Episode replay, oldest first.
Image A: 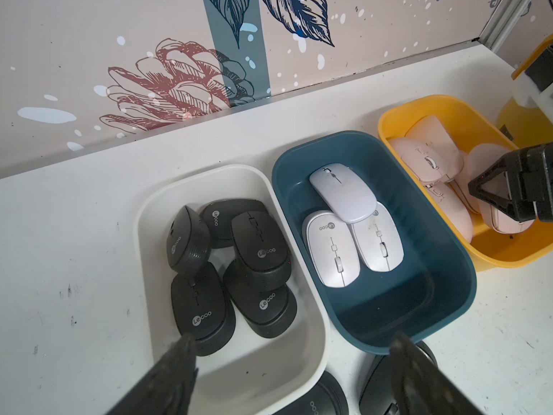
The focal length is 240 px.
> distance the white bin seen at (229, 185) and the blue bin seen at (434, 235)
Roughly 26.7 cm.
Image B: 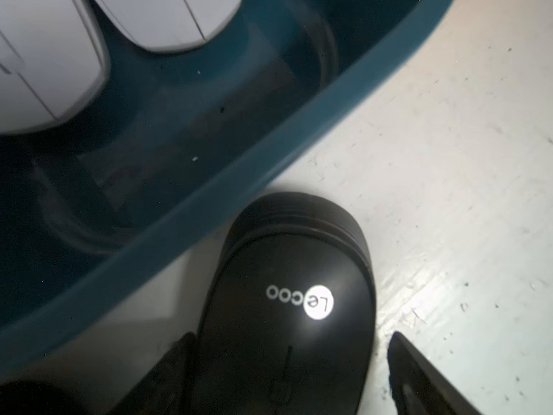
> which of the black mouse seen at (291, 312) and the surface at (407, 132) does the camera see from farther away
The surface at (407, 132).
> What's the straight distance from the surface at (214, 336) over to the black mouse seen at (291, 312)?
Roughly 2.5 cm.
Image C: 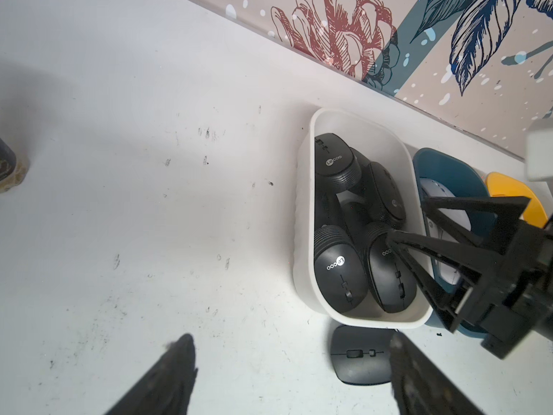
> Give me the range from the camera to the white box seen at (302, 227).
Roughly 25.5 cm.
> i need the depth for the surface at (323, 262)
Roughly 24.5 cm.
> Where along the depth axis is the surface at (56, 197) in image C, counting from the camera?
Roughly 23.4 cm.
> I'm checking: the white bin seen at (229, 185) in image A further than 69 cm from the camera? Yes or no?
No.
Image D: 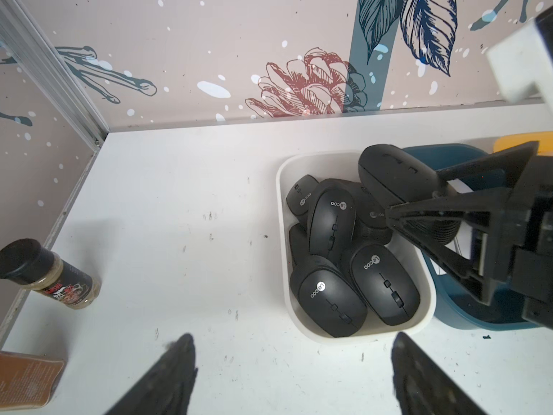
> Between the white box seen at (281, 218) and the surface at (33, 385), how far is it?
Roughly 30.2 cm.
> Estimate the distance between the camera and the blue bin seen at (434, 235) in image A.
Roughly 28.0 cm.
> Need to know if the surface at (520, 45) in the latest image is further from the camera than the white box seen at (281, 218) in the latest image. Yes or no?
No.
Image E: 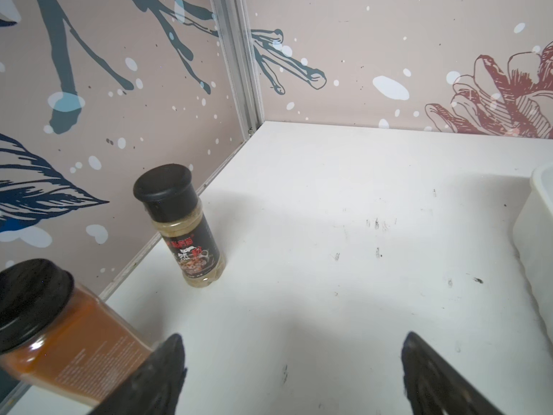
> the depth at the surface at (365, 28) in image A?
Roughly 47.2 cm.
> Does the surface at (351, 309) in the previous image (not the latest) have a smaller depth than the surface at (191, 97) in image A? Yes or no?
Yes.
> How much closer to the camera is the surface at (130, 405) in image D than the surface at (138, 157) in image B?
3.9 cm.
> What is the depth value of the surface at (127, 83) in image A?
Roughly 40.9 cm.
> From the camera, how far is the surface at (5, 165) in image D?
Roughly 39.9 cm.
